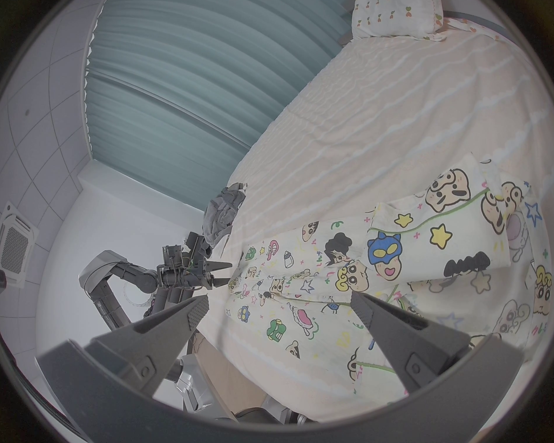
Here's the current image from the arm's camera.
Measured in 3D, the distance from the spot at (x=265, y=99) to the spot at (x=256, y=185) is 104.0 centimetres.
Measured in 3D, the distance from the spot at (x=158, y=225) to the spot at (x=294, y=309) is 277.1 centimetres.
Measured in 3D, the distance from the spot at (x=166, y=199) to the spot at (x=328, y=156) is 285.7 centimetres.
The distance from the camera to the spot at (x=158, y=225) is 213.8 centimetres.
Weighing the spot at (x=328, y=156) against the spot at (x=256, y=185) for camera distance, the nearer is the spot at (x=328, y=156).
